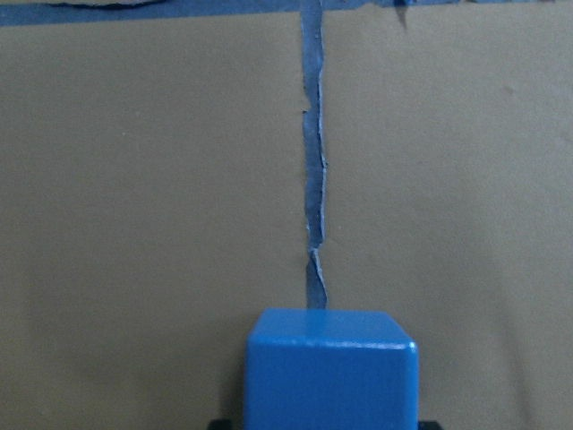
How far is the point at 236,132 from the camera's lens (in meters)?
0.175

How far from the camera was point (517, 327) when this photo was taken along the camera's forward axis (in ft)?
0.543

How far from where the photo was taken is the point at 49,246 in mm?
176

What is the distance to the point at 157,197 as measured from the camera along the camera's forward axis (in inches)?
6.90

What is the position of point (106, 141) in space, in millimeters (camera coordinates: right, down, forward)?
(-77, -31, 177)

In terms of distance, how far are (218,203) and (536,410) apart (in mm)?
152

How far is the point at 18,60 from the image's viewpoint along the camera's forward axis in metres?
0.181

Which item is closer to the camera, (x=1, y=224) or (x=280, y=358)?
(x=280, y=358)

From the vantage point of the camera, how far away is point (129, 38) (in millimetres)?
179

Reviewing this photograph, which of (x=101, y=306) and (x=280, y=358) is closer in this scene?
(x=280, y=358)

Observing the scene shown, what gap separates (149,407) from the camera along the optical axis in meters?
0.171

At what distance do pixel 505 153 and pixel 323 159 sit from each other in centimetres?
7.4

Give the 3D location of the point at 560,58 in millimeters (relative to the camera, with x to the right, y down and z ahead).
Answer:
(113, -64, 170)

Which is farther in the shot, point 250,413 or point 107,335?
point 107,335

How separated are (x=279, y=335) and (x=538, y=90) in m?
0.144

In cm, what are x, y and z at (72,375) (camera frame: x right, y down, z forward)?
(-9.0, 6.8, 17.3)

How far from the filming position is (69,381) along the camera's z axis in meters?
0.173

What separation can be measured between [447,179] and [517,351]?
0.074 m

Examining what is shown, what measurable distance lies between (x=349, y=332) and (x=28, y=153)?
0.154m

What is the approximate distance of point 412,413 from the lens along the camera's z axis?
12.0cm

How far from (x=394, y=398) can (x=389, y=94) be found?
116 mm
